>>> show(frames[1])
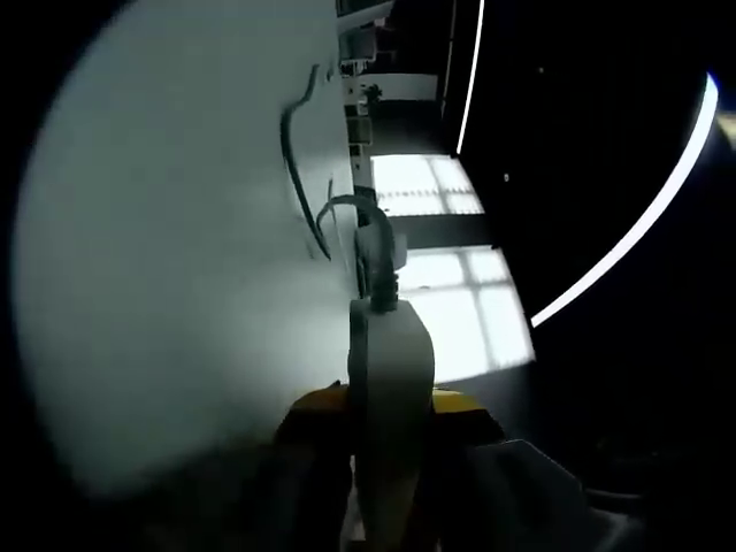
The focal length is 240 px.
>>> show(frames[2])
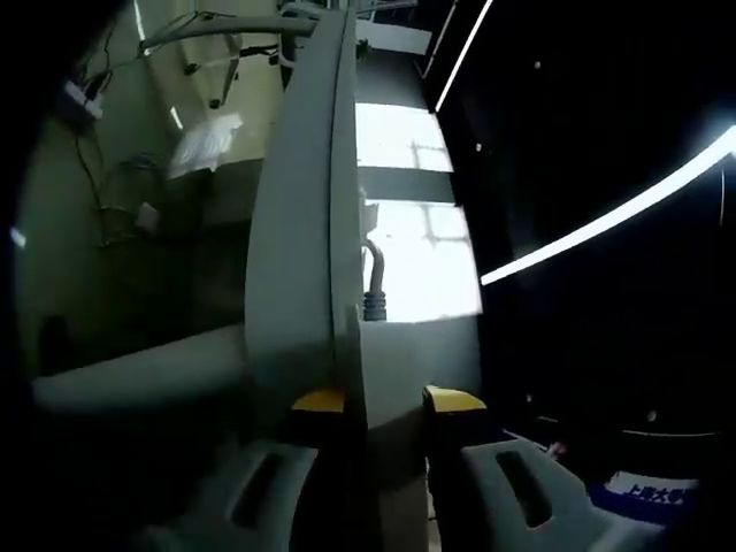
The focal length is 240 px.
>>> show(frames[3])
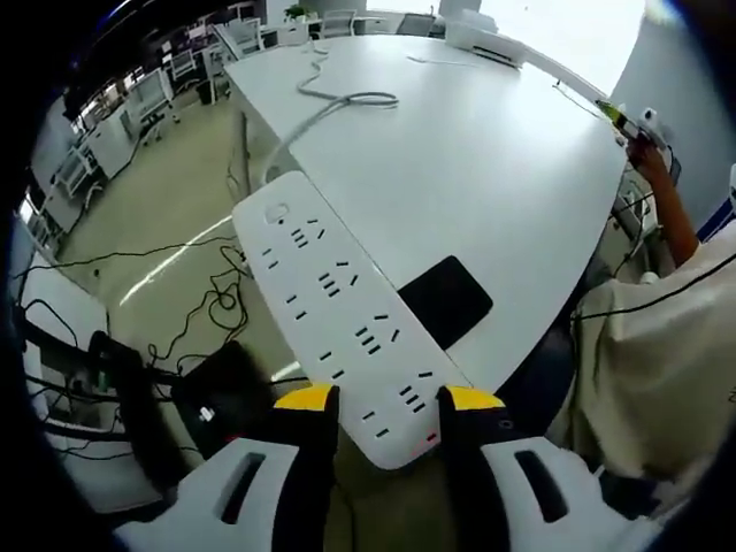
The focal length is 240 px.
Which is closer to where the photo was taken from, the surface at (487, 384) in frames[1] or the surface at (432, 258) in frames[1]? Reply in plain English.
Going with the surface at (487, 384) in frames[1].

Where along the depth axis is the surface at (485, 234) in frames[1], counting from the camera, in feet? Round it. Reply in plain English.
11 feet, roughly.

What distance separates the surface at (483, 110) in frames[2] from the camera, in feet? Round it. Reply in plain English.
Approximately 9 feet.

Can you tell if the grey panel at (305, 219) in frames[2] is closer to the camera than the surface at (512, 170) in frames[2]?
Yes

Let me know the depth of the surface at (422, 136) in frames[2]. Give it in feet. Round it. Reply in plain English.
I'd estimate 13 feet.

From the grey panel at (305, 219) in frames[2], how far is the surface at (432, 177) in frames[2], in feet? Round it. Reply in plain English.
Estimated: 13 feet.

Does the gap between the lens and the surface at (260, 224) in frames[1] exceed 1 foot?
No

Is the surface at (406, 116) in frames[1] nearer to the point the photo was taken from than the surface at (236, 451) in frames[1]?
No

